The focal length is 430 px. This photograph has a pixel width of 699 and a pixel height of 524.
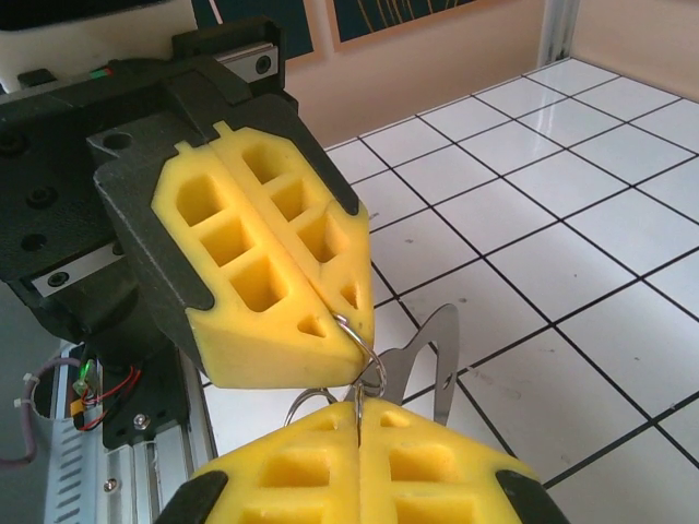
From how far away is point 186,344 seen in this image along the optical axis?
0.336 feet

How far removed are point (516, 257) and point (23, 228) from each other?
0.413 meters

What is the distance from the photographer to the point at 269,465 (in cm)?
6.9

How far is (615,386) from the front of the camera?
0.327m

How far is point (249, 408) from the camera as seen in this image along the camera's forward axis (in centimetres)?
36.4

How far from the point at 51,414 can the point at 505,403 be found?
40.0 cm

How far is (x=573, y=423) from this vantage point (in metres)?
0.313

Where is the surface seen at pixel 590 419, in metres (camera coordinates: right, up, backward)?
(0.177, -0.112, -0.313)

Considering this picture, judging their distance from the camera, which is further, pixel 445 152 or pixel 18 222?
pixel 445 152

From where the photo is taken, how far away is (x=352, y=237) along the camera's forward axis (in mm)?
105

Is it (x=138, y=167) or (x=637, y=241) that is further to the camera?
(x=637, y=241)

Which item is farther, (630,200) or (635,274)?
(630,200)

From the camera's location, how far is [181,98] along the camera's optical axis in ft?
0.333

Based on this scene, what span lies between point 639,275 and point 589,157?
19.6 centimetres

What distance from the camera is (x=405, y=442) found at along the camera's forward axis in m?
0.072

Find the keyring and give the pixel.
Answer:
(380, 367)

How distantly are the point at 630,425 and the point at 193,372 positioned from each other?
35.6 cm

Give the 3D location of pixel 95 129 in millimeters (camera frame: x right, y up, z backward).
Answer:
(-59, 32, -99)
